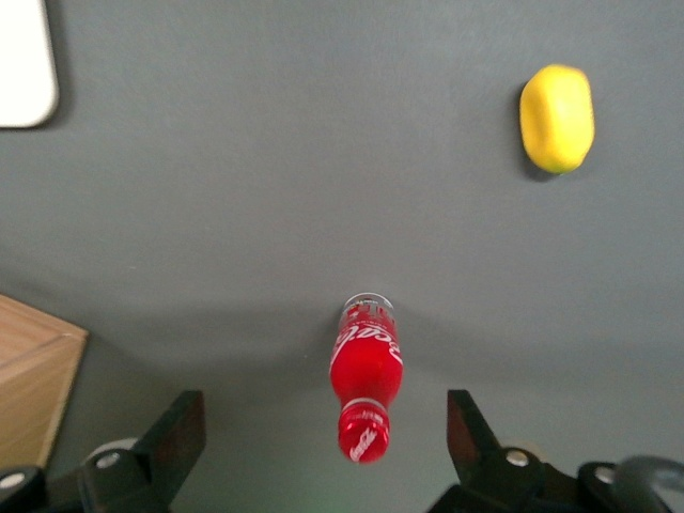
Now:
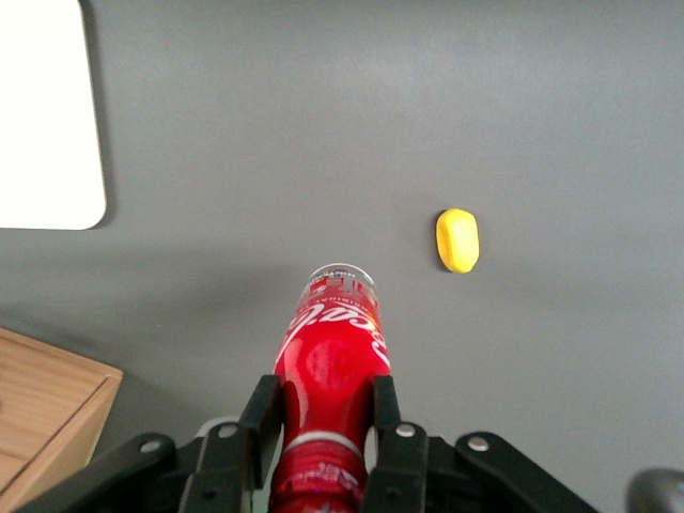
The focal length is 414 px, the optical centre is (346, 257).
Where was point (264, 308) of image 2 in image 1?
[271, 240]
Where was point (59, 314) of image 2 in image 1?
[6, 252]
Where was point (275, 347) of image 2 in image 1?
[288, 300]
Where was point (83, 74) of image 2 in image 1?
out of view
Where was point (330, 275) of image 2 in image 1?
moved
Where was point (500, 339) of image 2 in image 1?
[631, 288]
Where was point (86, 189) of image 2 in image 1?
[31, 73]
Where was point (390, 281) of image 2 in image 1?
[454, 196]
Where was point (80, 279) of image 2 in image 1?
[31, 202]
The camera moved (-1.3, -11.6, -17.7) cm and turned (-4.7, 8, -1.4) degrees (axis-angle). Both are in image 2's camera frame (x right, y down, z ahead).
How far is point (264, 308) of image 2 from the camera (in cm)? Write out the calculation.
Match in image 1: (271, 240)
Lens distortion: small
With the camera's turn undone = (271, 240) rotated by (4.7, -8, 1.4) degrees = (209, 202)
Shift in y = 202 - 308 = -106 px
Pixels from centre = 202 - 257 = -55 px
Depth = (focal length × move down - pixels from centre × move ahead) / shift = (414 × (-11.6) - (-55) × (-17.7)) / (-106) = (-4802.4 - 973.5) / (-106) = -5775.9 / (-106) = 54.5 cm
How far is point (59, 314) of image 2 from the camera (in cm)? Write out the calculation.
Match in image 1: (6, 252)
Lens distortion: small
With the camera's turn undone = (6, 252) rotated by (4.7, -8, 1.4) degrees = (-106, 204)
Shift in x = -106 - 59 = -165 px
Pixels from centre = -106 - 346 = -452 px
Depth = (focal length × move right - pixels from centre × move ahead) / shift = (414 × (-1.3) - (-452) × (-17.7)) / (-165) = (-538.2 - 8000.4) / (-165) = -8538.6 / (-165) = 51.7 cm
